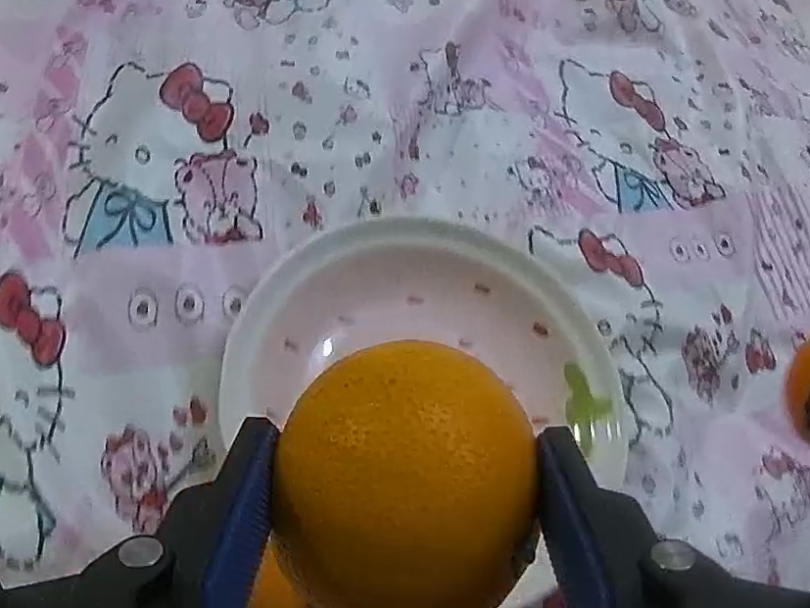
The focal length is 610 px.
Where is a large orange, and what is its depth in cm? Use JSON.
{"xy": [406, 490], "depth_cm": 9.6}
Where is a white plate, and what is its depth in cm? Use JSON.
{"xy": [295, 294], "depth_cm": 28.2}
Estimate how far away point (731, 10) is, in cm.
55.6
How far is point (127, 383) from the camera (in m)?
0.243
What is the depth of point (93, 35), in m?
0.323
